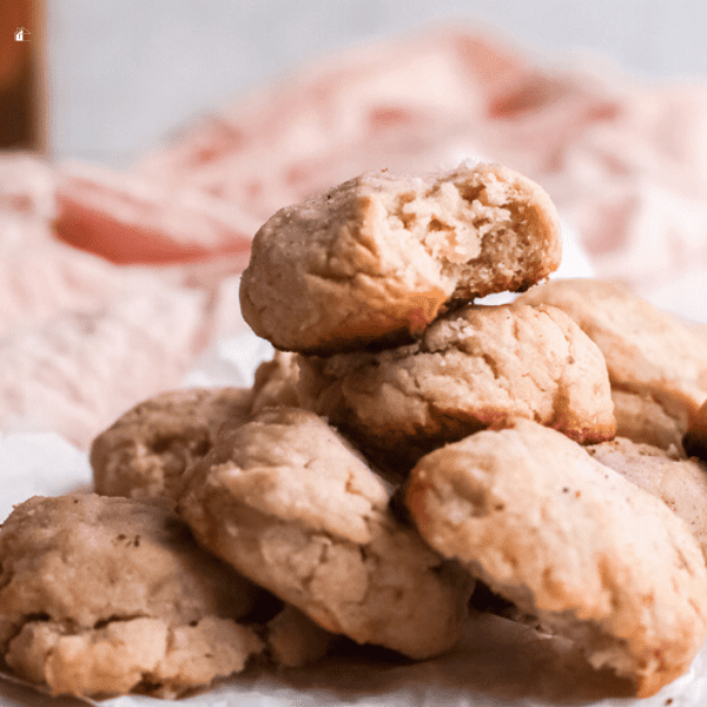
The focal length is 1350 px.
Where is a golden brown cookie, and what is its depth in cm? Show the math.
Pixel: (394, 255)
Endpoints: (240, 299), (554, 210)
Size in pixels = √((554 − 240)² + (299 − 210)²) = 326 px
Physical size ≈ 5.4 cm
Depth = focal length × physical size / size in pixels = 1350 × 5.4 / 326 = 22.4 cm
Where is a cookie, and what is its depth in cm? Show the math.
Pixel: (467, 380)
Endpoints: (302, 396), (603, 368)
Size in pixels = √((603 − 302)² + (396 − 368)²) = 302 px
Physical size ≈ 5.1 cm
Depth = focal length × physical size / size in pixels = 1350 × 5.1 / 302 = 22.8 cm
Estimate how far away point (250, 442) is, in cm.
21.9
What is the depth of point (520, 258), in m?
0.23
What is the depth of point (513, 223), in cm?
23.0
